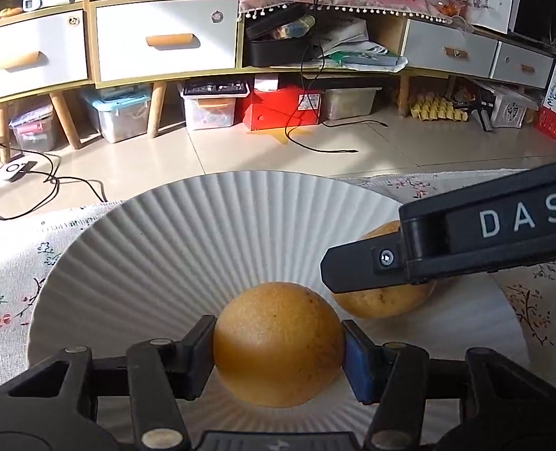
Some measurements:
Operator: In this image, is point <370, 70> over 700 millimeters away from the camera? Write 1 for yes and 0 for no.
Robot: 1
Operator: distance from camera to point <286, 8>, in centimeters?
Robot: 90.9
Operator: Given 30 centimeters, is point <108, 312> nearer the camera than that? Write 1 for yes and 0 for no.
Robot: 1
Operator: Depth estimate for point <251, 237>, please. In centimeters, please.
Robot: 20.9
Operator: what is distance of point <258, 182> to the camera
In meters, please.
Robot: 0.224
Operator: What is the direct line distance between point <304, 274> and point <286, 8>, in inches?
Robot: 36.3
